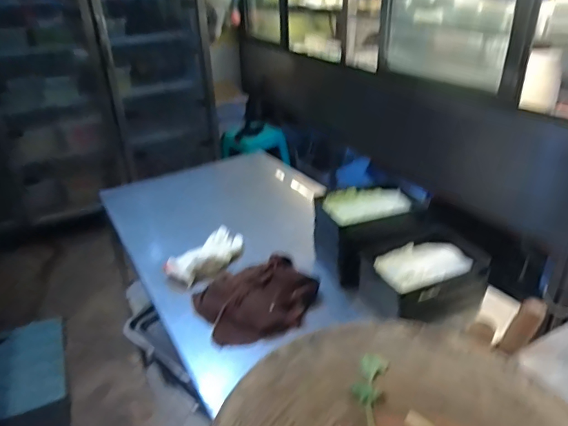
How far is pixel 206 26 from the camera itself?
2411 millimetres

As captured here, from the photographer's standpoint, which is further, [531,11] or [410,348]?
[531,11]

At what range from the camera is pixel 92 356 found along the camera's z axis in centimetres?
163.5

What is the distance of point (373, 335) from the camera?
58.0 centimetres

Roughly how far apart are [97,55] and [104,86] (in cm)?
15.7

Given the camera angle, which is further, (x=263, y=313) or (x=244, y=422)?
(x=263, y=313)

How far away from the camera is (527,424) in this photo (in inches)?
18.74

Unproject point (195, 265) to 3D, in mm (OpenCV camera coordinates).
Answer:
(-176, 105, 874)

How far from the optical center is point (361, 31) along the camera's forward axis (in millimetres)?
2123

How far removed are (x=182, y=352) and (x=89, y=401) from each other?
3.543 feet

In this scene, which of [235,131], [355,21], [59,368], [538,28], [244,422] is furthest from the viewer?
[235,131]

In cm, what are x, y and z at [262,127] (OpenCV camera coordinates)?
(-13.5, -52.6, 270.6)

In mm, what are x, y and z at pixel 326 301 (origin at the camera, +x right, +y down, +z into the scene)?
(76, 161, 808)

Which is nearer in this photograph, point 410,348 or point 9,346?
point 410,348

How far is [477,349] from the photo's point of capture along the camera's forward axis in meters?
0.569

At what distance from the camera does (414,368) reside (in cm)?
53.5

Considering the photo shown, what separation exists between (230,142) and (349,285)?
80.84 inches

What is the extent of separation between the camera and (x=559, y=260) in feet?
4.599

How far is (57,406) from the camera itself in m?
1.527

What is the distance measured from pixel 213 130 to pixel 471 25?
151.8 cm

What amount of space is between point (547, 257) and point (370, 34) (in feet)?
4.270

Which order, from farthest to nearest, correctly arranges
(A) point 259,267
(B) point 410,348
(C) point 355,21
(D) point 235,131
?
(D) point 235,131 > (C) point 355,21 > (A) point 259,267 > (B) point 410,348

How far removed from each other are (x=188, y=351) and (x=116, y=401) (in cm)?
105.0
